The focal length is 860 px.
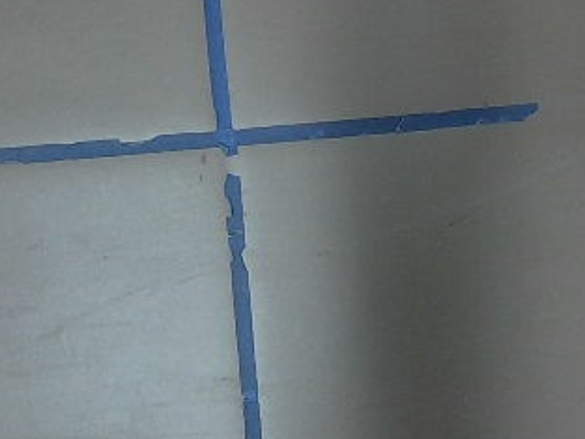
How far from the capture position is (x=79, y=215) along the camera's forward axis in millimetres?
525

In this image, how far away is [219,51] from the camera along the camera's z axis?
50.9 centimetres

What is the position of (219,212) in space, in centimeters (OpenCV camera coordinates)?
(-4.3, -0.5, 52.3)

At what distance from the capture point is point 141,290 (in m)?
0.531

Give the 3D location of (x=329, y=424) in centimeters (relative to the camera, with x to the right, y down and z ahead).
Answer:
(2.3, 12.5, 53.9)

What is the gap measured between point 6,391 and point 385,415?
0.230 m

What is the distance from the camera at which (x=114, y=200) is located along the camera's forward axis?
524 mm

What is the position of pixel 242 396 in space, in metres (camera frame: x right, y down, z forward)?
(-0.030, 0.107, 0.538)

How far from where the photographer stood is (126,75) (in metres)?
0.513

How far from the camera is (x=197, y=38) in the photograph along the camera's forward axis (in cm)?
50.9

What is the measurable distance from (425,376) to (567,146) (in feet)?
0.538

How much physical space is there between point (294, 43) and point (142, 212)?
135 millimetres

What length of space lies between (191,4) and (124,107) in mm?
73

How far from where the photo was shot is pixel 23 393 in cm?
54.1

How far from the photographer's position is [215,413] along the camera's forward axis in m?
0.540

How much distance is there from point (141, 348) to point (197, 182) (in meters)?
0.106

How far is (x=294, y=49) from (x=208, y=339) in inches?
7.17

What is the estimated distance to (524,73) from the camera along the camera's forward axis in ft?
1.658
